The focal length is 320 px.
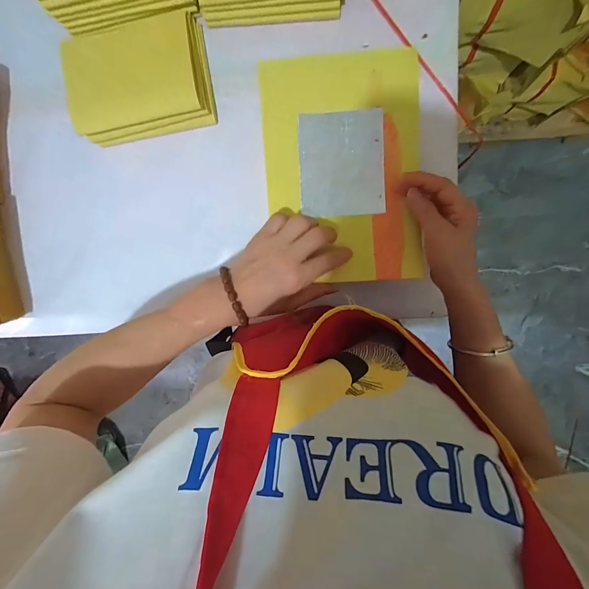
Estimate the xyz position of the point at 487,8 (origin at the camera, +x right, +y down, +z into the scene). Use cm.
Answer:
(33.4, -49.5, 54.6)

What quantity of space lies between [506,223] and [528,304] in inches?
13.63

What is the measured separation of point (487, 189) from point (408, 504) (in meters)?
1.42

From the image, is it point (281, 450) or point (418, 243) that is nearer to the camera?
point (281, 450)

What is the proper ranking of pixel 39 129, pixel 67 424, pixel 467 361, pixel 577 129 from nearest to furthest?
pixel 67 424
pixel 467 361
pixel 39 129
pixel 577 129

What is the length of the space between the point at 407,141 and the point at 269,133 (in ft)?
0.47

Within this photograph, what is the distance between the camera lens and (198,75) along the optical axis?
1.241 feet

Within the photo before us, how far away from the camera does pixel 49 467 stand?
194 millimetres

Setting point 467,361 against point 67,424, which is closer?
point 67,424

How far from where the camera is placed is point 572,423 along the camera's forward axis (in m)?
1.39

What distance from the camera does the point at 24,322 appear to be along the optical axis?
1.519 ft

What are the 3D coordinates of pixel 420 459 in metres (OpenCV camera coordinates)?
(0.062, 0.081, 0.154)

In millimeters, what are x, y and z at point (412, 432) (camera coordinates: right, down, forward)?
(61, 71, 163)

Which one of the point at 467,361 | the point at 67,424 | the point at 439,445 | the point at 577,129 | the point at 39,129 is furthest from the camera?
the point at 577,129

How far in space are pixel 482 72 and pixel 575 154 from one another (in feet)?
2.27

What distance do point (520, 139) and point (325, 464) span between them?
57.25 inches

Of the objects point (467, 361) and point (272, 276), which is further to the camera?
point (467, 361)

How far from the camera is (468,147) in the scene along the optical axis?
47.15 inches

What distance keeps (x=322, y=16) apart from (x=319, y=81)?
0.13m

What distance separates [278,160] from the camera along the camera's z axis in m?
0.33

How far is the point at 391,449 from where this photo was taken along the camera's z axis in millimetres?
160

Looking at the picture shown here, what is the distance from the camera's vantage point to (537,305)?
4.299 feet

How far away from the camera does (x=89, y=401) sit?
29.9cm
